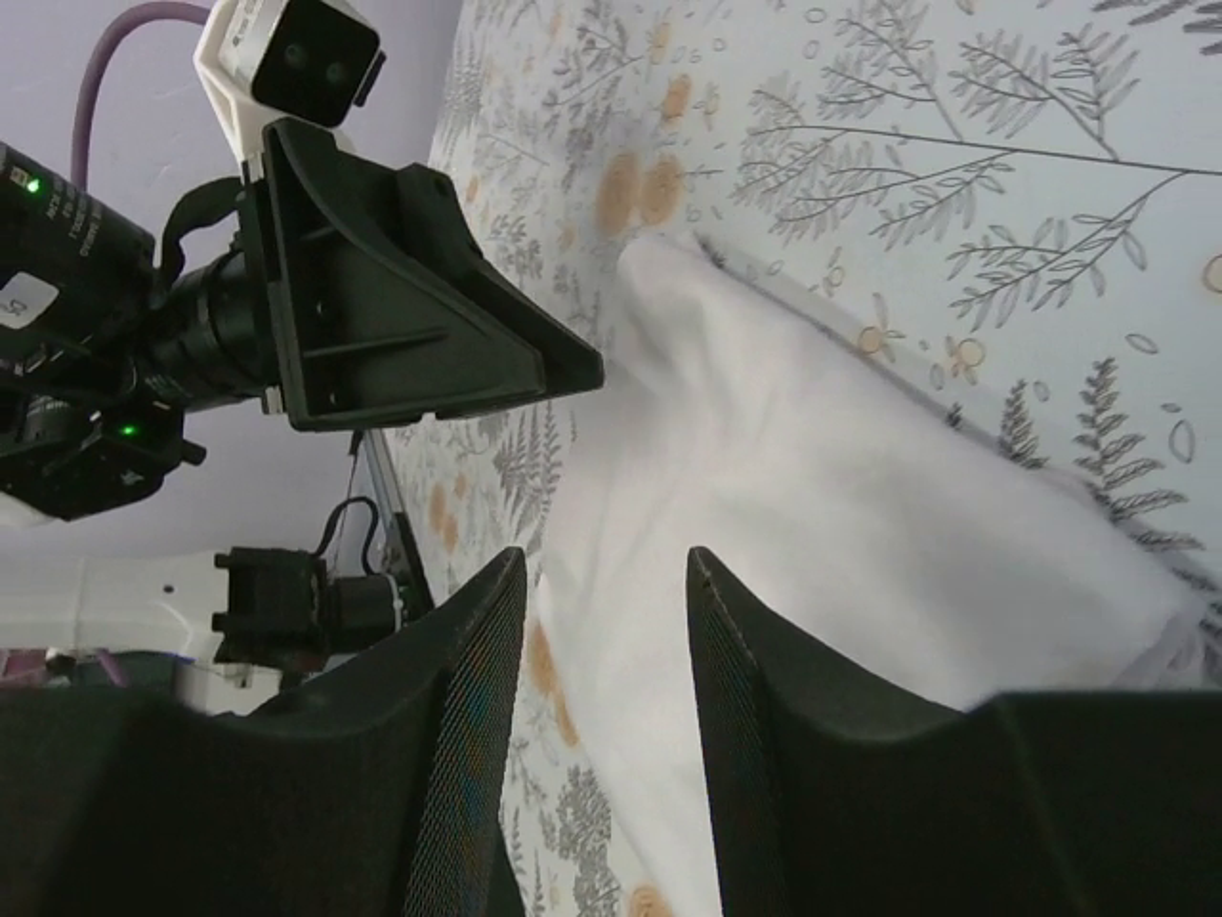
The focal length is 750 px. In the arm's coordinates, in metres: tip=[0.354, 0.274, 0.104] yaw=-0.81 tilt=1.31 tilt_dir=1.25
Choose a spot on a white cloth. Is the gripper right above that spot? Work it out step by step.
White cloth: at (944, 564)
Going straight down, the gripper lands at: (900, 567)
Gap right in the picture ≈ 0.011 m
Gap up in the picture ≈ 0.001 m
Picture right, in the arm's axes = (cos(yaw), sin(yaw)) = (cos(-0.81), sin(-0.81)) = (0.689, -0.724)
Picture up, in the arm's axes = (-sin(yaw), cos(yaw)) = (0.724, 0.689)
Move = gap right * picture right + gap up * picture up = 0.011 * (0.689, -0.724) + 0.001 * (0.724, 0.689) = (0.008, -0.007) m
Target = tip + move = (0.354, 0.274) + (0.008, -0.007) = (0.362, 0.267) m
Length of the move = sqrt(0.008^2 + (-0.007)^2) = 0.011 m
Lined up (within 0.02 m)? 0.011 < 0.02, so yes
